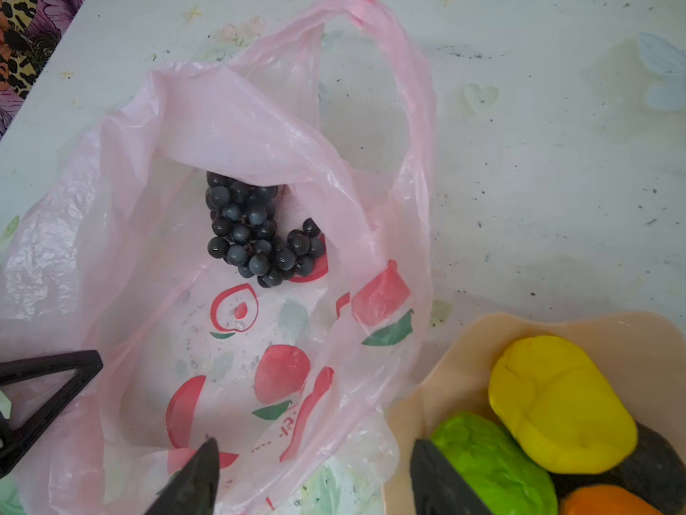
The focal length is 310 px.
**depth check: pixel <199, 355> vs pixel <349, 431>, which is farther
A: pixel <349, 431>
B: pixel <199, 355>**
B

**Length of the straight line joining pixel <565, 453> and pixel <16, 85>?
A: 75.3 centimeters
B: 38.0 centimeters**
A

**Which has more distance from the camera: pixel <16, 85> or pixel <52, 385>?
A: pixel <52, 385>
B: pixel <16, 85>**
B

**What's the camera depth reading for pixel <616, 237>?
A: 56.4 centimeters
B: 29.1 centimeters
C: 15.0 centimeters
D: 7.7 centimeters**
B

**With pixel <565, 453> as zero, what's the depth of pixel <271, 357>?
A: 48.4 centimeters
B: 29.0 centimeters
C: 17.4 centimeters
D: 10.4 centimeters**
D

